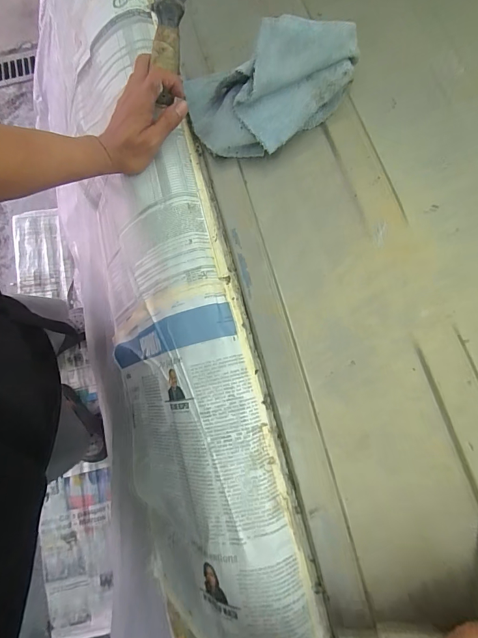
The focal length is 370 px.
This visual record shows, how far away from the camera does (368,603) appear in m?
0.380

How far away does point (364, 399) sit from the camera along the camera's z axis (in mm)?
397

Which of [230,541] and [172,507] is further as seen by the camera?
[172,507]

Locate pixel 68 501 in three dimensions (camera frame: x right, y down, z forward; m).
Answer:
(-0.558, 0.576, 1.222)

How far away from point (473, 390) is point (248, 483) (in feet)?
0.788

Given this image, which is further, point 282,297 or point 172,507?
point 172,507

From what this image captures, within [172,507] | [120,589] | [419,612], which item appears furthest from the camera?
[120,589]

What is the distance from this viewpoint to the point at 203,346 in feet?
1.330

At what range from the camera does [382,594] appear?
0.382 metres

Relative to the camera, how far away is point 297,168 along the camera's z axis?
427 mm

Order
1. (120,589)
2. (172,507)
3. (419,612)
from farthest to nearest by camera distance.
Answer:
(120,589) → (172,507) → (419,612)

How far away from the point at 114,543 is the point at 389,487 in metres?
1.134

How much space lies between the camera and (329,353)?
40.8 centimetres

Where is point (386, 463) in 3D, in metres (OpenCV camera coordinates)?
(0.140, 0.134, 0.391)

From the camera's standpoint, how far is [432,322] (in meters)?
0.407

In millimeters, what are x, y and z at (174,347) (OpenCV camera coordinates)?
(-76, 28, 419)

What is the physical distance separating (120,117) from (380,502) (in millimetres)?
502

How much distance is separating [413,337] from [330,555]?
0.740 feet

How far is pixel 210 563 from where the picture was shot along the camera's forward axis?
1.330 feet

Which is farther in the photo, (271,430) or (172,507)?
(172,507)

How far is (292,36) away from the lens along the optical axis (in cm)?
37.3

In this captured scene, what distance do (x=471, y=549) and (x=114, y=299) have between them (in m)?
0.516

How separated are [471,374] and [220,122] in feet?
1.239
